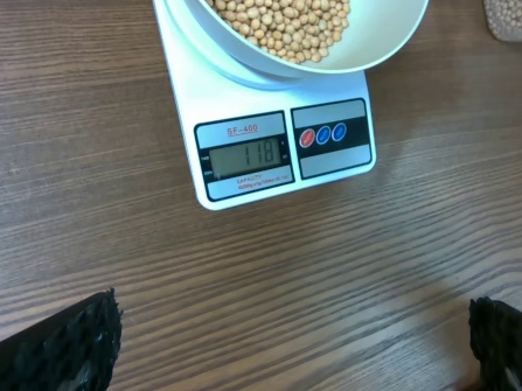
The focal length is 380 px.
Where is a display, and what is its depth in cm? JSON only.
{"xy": [245, 158], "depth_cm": 27.4}
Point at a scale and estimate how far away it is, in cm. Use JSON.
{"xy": [278, 132], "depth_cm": 28.3}
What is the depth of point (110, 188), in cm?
25.4
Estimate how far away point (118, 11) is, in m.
0.26
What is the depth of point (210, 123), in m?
0.26
